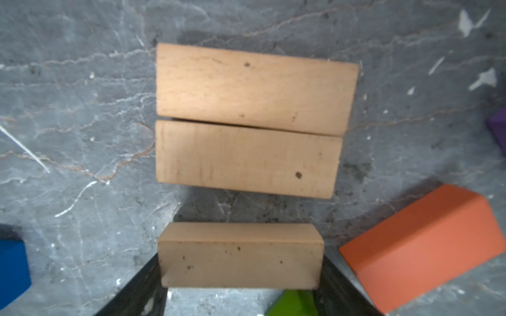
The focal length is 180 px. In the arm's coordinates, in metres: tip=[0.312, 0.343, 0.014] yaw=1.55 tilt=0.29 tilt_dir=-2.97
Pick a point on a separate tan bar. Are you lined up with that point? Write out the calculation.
Separate tan bar: pixel (239, 254)
Spot straight below the gripper: (240, 259)
Offset right in the picture ≈ 0.001 m
Offset up in the picture ≈ 0.013 m
Picture right, in the arm's axes = (cos(yaw), sin(yaw)) = (cos(1.55), sin(1.55)) = (0.021, 1.000)
Picture up, in the arm's axes = (-sin(yaw), cos(yaw)) = (-1.000, 0.021)
Move = offset right × picture right + offset up × picture up = 0.001 × (0.021, 1.000) + 0.013 × (-1.000, 0.021) = (-0.013, 0.001) m
New position = tip + move = (0.312, 0.343) + (-0.013, 0.001) = (0.299, 0.344) m
Distance to move = √((-0.013)² + 0.001²) = 0.013 m
Lined up (within 0.02 m)? 0.013 < 0.02, so yes
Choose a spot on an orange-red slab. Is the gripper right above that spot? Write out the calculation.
Orange-red slab: pixel (422, 246)
Spot straight below the gripper: (240, 259)
Offset right in the picture ≈ 0.080 m
Offset up in the picture ≈ 0.018 m
Picture right, in the arm's axes = (cos(yaw), sin(yaw)) = (cos(1.55), sin(1.55)) = (0.021, 1.000)
Picture up, in the arm's axes = (-sin(yaw), cos(yaw)) = (-1.000, 0.021)
Move = offset right × picture right + offset up × picture up = 0.080 × (0.021, 1.000) + 0.018 × (-1.000, 0.021) = (-0.016, 0.080) m
New position = tip + move = (0.312, 0.343) + (-0.016, 0.080) = (0.296, 0.423) m
Distance to move = √((-0.016)² + 0.080²) = 0.082 m
Lined up (within 0.02 m)? 0.082 ≥ 0.02, so no
